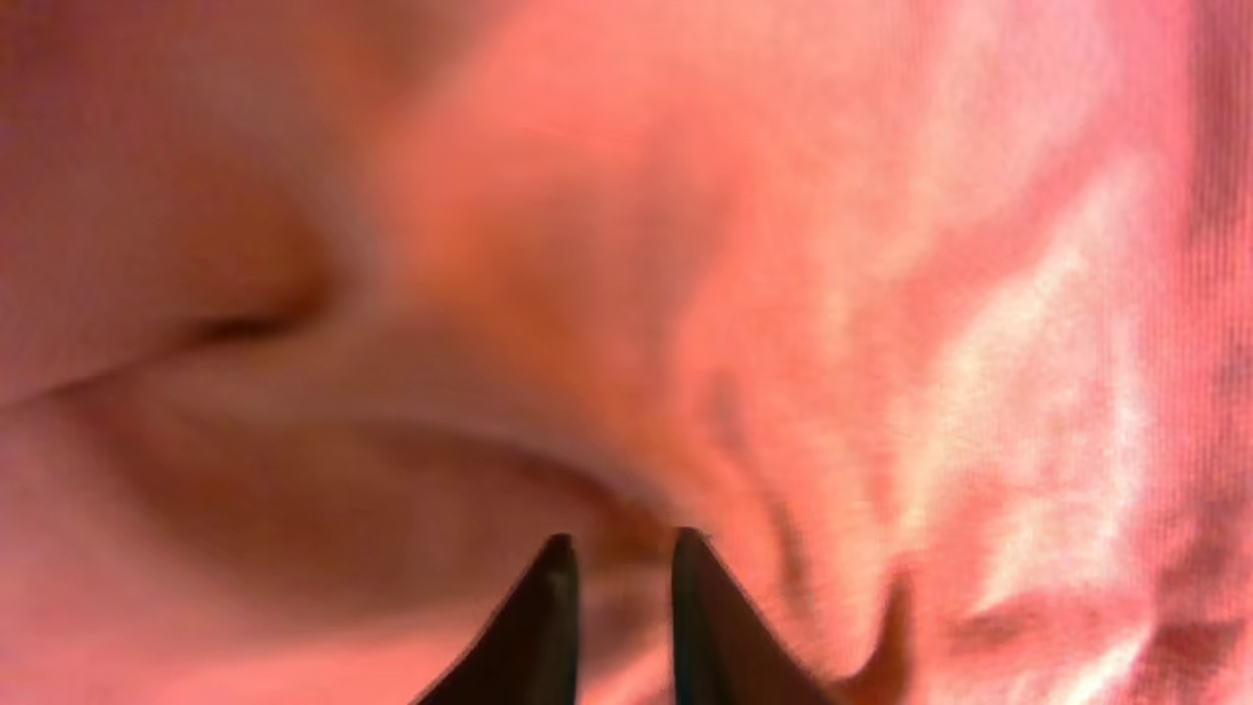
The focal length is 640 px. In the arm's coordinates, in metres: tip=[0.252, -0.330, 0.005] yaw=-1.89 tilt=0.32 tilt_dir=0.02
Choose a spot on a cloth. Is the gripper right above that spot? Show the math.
Cloth: pixel (490, 273)
Where the gripper would land: (627, 550)
Error right in the picture ~ -0.021 m
Error up in the picture ~ 0.046 m
Picture right, in the arm's axes = (cos(yaw), sin(yaw)) = (cos(-1.89), sin(-1.89)) = (-0.314, -0.949)
Picture up, in the arm's axes = (-sin(yaw), cos(yaw)) = (0.949, -0.314)
Move = error right * picture right + error up * picture up = -0.021 * (-0.314, -0.949) + 0.046 * (0.949, -0.314) = (0.050, 0.005) m
New position = tip + move = (0.252, -0.330) + (0.050, 0.005) = (0.302, -0.325) m
Length of the move = sqrt(0.050**2 + 0.005**2) = 0.050 m
Lined up (within 0.02 m)? 0.050 >= 0.02, so no
